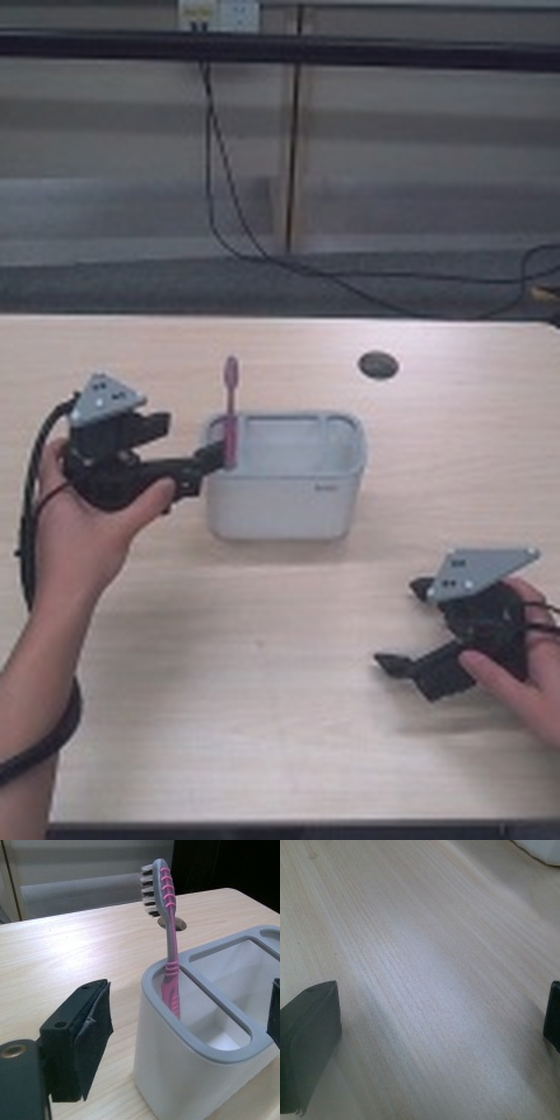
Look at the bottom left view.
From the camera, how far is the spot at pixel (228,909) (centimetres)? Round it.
49 cm
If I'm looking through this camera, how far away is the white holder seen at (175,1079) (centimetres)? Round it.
14 cm
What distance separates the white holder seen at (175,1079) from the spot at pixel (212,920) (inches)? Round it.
14 in
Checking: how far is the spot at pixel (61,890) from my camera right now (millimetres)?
1778 mm
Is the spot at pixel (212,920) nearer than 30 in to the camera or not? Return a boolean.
true
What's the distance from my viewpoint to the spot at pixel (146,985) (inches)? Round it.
6 in
